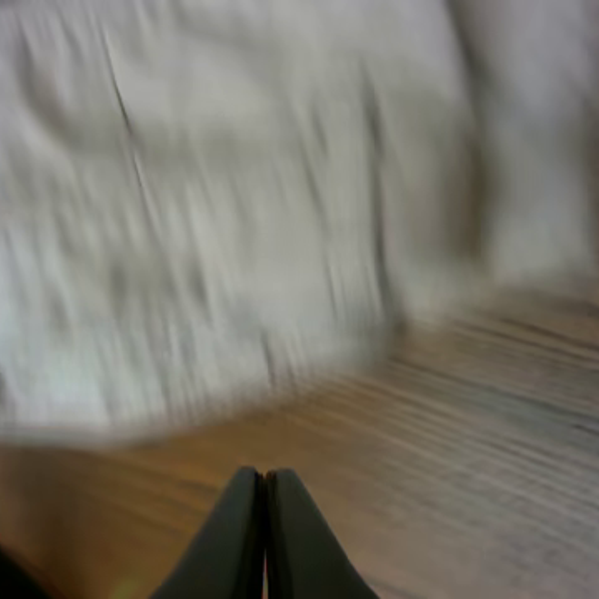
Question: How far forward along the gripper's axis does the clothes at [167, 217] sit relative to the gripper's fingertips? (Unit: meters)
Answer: Roughly 0.161 meters ahead of the tips.

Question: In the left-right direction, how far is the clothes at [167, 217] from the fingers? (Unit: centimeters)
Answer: Estimate: 4.4 centimeters to the left.

